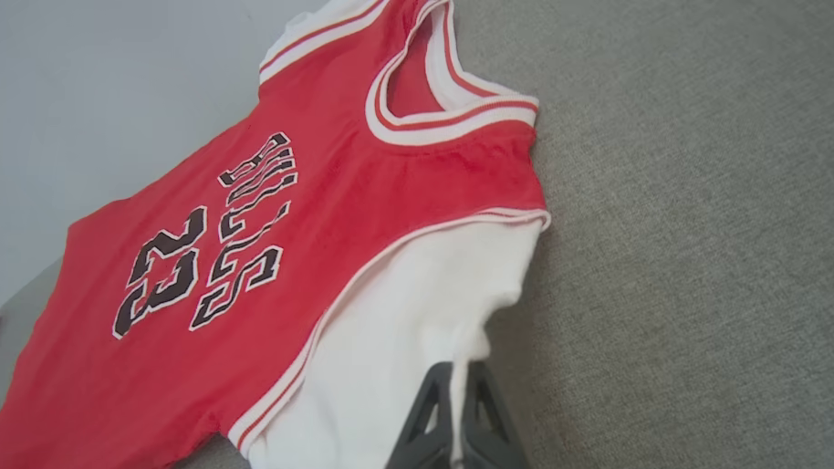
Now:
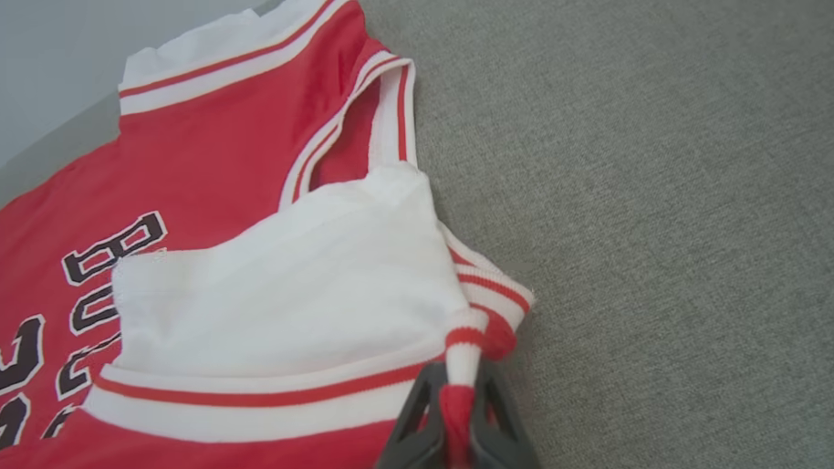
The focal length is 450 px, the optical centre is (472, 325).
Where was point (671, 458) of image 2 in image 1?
out of view
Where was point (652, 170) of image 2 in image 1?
[774, 179]
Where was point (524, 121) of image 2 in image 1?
[631, 138]
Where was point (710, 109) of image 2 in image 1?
[831, 113]
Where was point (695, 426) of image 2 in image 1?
out of view
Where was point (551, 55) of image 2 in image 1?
[653, 70]
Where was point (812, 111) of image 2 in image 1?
out of view
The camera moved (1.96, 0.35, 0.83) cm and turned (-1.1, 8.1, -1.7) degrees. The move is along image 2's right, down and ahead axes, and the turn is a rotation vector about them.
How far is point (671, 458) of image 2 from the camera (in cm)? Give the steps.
Match in image 1: out of view, so can't triangulate
Depth by eye ≈ 12.7 cm
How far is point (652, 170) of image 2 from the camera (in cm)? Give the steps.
Match in image 1: (774, 179)
Lens distortion: small
With the camera's turn undone = (774, 179) rotated by (1.1, -8.1, 1.7) degrees = (695, 189)
Shift in x = 695 − 652 = 43 px
Pixels from centre = 695 − 472 = 223 px
Depth = (focal length × move right − pixels from centre × move ahead) ÷ shift = (450 × 1.96 − 223 × 0.83) ÷ 43 = (882 − 185.09) ÷ 43 = 696.91 ÷ 43 = 16.2 cm
